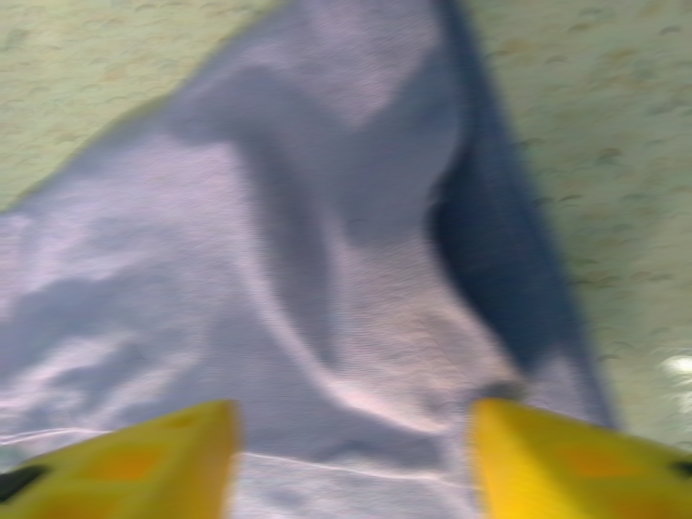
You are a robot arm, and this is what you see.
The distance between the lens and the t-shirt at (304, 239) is 0.129 m.
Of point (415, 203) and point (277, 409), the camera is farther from point (277, 409).
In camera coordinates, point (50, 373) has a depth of 0.219 m.
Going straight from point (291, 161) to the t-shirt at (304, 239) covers 0.023 m.
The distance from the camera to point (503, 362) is 0.095 m.
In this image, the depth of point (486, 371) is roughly 0.097 m.
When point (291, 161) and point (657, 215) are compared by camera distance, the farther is point (291, 161).
